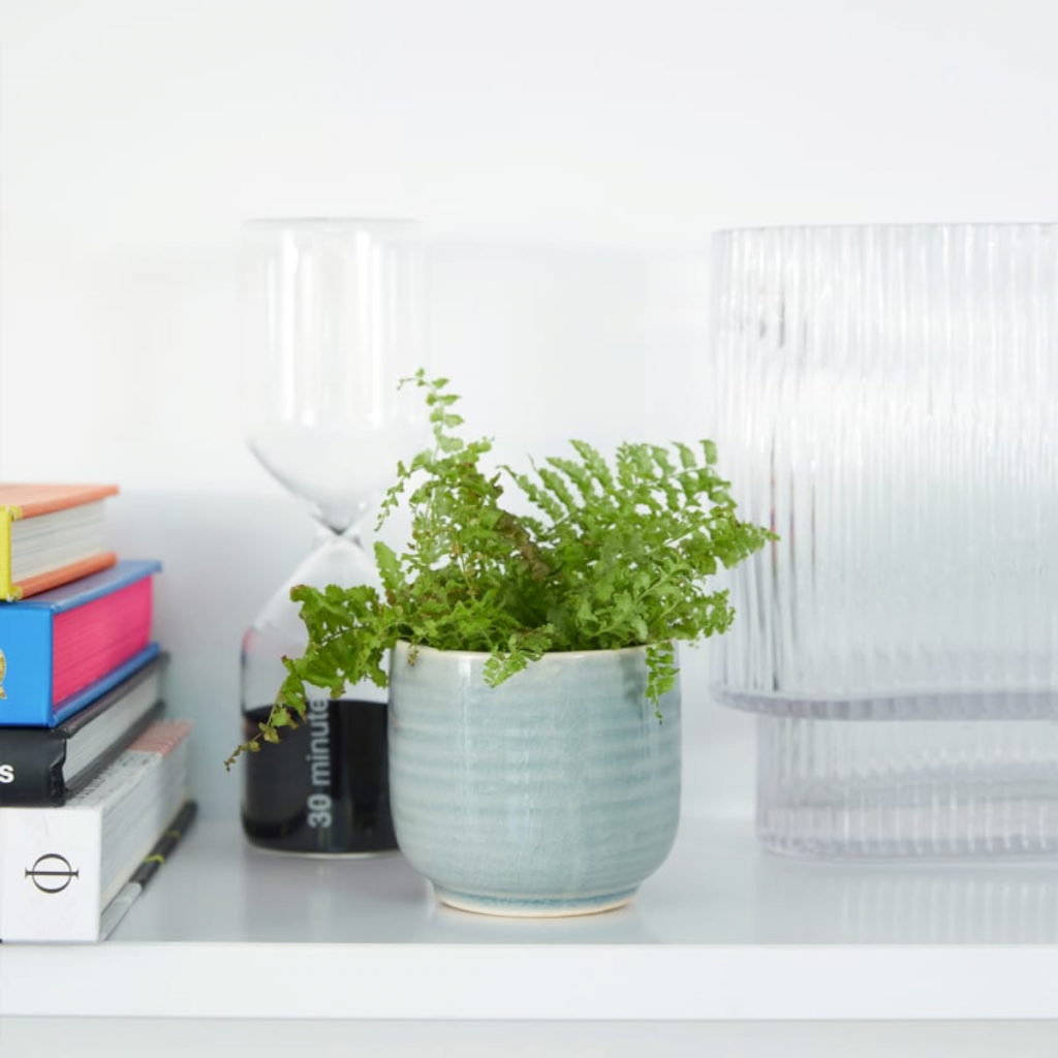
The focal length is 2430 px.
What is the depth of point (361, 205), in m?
0.989
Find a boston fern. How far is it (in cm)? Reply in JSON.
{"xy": [528, 566], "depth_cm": 84.4}
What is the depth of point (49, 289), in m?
0.992
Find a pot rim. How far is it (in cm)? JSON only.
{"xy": [545, 654], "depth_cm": 81.6}
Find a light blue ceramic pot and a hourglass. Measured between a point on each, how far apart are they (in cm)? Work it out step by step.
Light blue ceramic pot: at (533, 779), depth ≈ 81.2 cm
Hourglass: at (340, 473), depth ≈ 93.2 cm
Offset across the image ≈ 12.8 cm
Depth offset = 93.2 − 81.2 = 12.0 cm
Straight-line distance = √(offset across the image² + depth offset²) = √(12.8² + 12.0²) = 17.5 cm
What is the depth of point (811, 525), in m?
0.897
